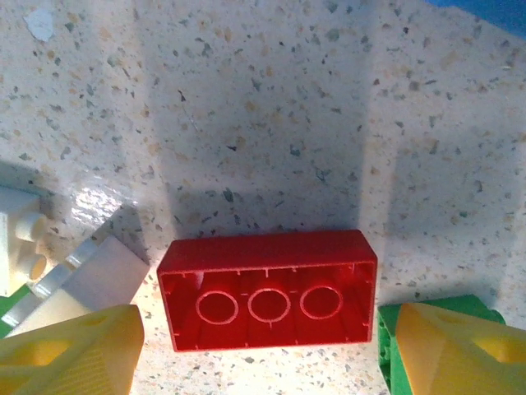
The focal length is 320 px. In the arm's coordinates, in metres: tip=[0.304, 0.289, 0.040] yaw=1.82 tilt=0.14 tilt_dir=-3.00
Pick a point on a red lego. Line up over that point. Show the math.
Red lego: pixel (292, 288)
Where the gripper would land: (268, 305)
Error right in the picture ≈ 0.008 m
Error up in the picture ≈ 0.004 m
Picture right, in the arm's axes = (cos(yaw), sin(yaw)) = (cos(1.82), sin(1.82)) = (-0.247, 0.969)
Picture up, in the arm's axes = (-sin(yaw), cos(yaw)) = (-0.969, -0.247)
Move = error right * picture right + error up * picture up = 0.008 * (-0.247, 0.969) + 0.004 * (-0.969, -0.247) = (-0.006, 0.007) m
Target = tip + move = (0.304, 0.289) + (-0.006, 0.007) = (0.298, 0.296) m
Length of the move = sqrt((-0.006)^2 + 0.007^2) = 0.009 m
Already lined up (within 0.02 m)? 0.009 < 0.02, so yes
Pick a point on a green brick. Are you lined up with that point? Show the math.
Green brick: pixel (468, 304)
Where the gripper would land: (268, 305)
Error right in the picture ≈ 0.076 m
Error up in the picture ≈ -0.014 m
Picture right, in the arm's axes = (cos(yaw), sin(yaw)) = (cos(1.82), sin(1.82)) = (-0.247, 0.969)
Picture up, in the arm's axes = (-sin(yaw), cos(yaw)) = (-0.969, -0.247)
Move = error right * picture right + error up * picture up = 0.076 * (-0.247, 0.969) + (-0.014) * (-0.969, -0.247) = (-0.005, 0.077) m
Target = tip + move = (0.304, 0.289) + (-0.005, 0.077) = (0.299, 0.366) m
Length of the move = sqrt((-0.005)^2 + 0.077^2) = 0.077 m
Lined up (within 0.02 m)? 0.077 >= 0.02, so no
